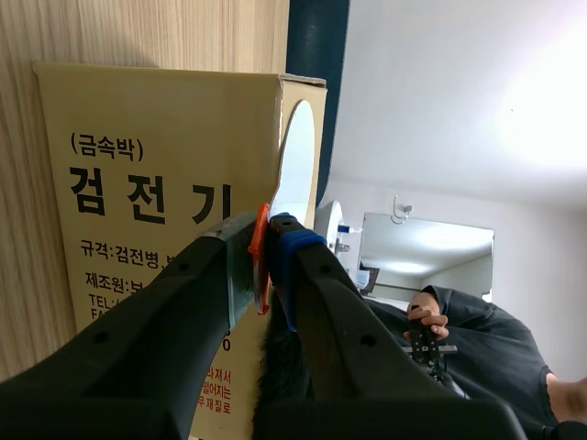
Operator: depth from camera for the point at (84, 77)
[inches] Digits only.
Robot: 5.4
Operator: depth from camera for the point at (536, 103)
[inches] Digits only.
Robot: 62.6
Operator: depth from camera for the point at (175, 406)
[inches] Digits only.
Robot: 3.0
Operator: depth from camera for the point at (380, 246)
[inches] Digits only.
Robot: 116.1
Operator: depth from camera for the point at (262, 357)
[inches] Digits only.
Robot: 6.1
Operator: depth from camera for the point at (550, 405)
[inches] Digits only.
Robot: 35.4
